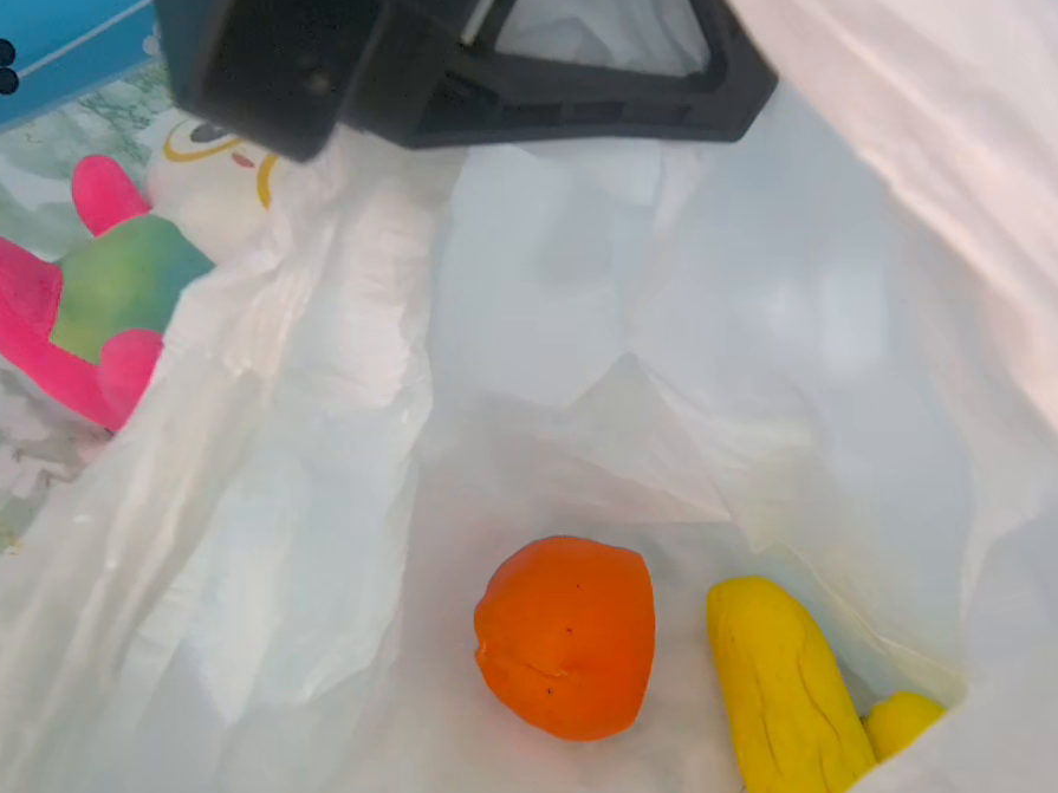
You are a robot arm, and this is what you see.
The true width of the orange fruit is 7 centimetres.
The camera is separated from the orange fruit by 30 centimetres.
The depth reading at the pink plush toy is 35 centimetres.
